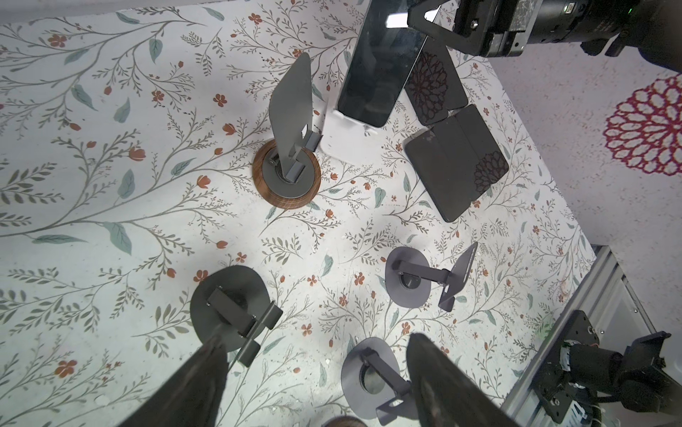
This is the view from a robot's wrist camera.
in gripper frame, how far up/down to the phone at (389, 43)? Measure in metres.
0.125 meters up.

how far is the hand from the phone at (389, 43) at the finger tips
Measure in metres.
0.293 meters.

